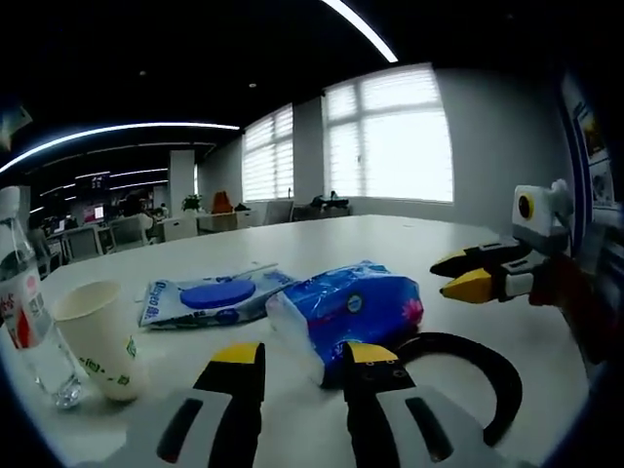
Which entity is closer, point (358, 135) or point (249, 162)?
point (358, 135)

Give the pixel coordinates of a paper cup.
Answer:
(97,336)

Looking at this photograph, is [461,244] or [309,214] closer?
[461,244]

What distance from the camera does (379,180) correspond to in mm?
2257

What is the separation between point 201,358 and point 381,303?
0.176 meters

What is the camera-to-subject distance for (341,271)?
0.195 m

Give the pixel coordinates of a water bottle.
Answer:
(24, 302)

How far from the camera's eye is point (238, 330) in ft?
0.664

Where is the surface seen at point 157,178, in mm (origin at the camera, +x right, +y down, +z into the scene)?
(-3903, -1760, 4048)

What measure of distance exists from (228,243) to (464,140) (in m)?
2.294

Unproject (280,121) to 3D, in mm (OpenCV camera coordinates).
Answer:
(-524, -2291, 3235)

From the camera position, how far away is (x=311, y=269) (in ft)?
1.310

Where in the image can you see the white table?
(390, 244)

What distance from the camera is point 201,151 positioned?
4641mm

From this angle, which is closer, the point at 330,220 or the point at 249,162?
the point at 330,220

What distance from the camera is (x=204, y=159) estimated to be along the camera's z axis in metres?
4.844

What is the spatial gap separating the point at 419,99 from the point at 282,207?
2.196 metres

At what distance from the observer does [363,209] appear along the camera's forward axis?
2419 mm

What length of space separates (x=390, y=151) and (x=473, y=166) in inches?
38.83

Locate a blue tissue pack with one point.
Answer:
(346, 310)

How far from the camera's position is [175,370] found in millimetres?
130
